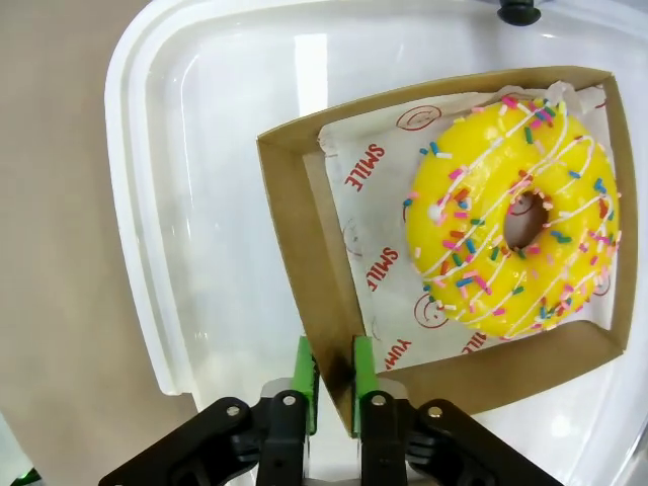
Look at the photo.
Relative to the camera, the cardboard box at column 304, row 232 sits at a depth of 13.2 cm.
Relative to the camera, the yellow donut at column 517, row 219 sits at a depth of 13.9 cm.
Relative to the camera, the spot at column 47, row 89 sits at a depth of 14.3 cm.
Relative to the camera, the spot at column 479, row 468 sits at a depth of 7.3 cm.
